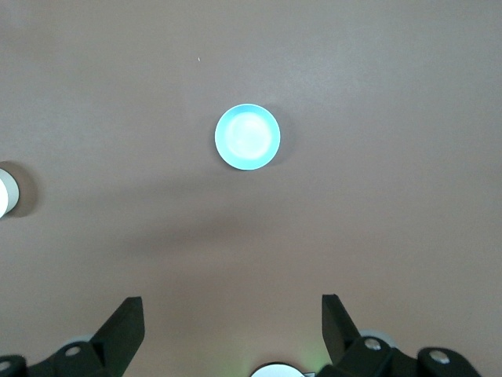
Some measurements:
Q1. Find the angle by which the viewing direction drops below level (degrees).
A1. about 78°

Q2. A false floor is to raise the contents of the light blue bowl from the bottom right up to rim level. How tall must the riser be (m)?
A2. about 0.022 m

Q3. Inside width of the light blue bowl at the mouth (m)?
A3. about 0.111 m

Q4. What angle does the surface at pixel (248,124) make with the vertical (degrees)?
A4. about 82°

